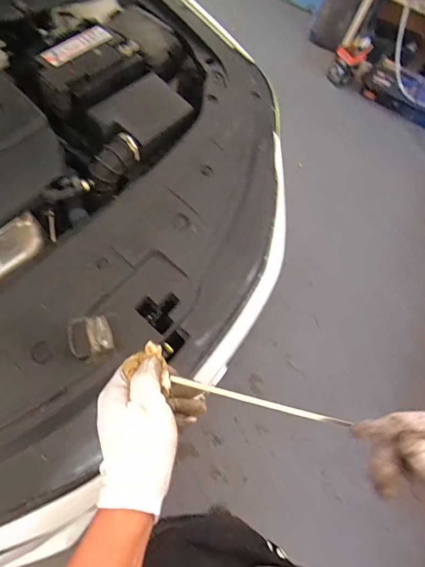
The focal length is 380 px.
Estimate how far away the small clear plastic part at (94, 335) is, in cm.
64.1
